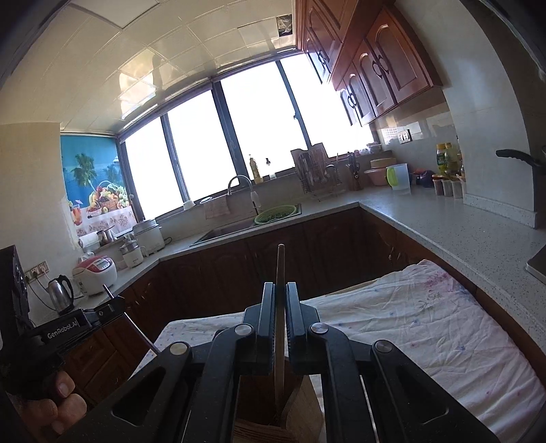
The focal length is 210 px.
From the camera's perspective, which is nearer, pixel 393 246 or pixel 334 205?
pixel 393 246

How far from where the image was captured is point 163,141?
73.02 inches

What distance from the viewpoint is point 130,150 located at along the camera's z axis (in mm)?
1895

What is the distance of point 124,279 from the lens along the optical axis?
1079mm

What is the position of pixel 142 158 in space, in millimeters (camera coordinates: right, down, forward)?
(-1532, -852, 1918)

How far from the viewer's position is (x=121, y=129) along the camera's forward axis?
1768mm

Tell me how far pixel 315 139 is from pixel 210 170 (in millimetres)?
1048

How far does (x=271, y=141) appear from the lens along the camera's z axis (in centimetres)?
179.3

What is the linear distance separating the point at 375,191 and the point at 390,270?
2.059ft

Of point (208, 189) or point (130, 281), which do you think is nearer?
point (130, 281)

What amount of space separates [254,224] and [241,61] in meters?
1.617

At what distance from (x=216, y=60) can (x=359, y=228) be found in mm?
1877

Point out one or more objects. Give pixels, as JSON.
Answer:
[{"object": "wooden chopstick", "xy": [280, 269]}, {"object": "grey counter", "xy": [460, 224]}]

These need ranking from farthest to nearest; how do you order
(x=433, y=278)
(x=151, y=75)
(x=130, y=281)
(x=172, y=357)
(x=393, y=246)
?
1. (x=151, y=75)
2. (x=130, y=281)
3. (x=393, y=246)
4. (x=433, y=278)
5. (x=172, y=357)

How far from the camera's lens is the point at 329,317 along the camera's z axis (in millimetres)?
411

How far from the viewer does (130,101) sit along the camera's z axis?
137.6 centimetres

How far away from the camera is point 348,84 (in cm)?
117.0

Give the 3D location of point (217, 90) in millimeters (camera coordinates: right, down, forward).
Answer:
(-599, -1426, 1670)
